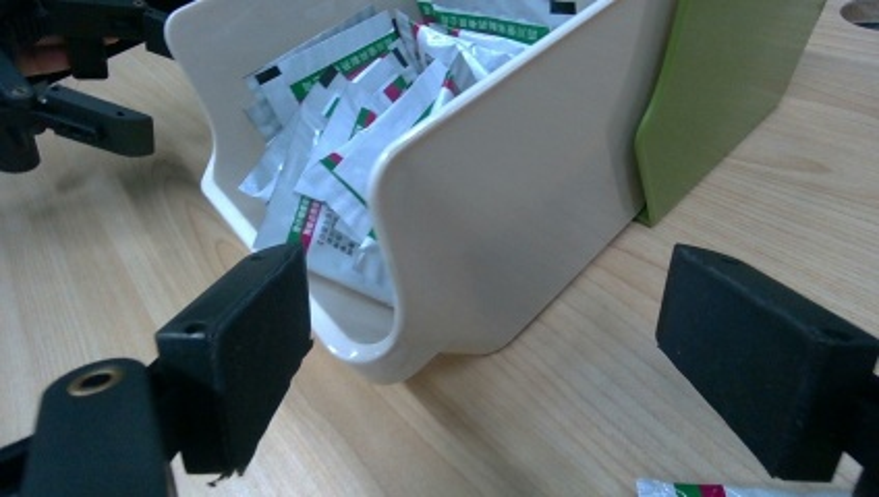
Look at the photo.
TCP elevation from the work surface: 3 in
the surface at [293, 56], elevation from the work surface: 3 in
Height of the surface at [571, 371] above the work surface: 0 in
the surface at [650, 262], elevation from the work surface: 0 in
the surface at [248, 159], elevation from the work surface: 2 in
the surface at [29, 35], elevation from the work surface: 4 in
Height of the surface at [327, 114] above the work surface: 3 in
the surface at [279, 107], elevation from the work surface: 3 in
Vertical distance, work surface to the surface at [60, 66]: 3 in
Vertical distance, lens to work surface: 6 in
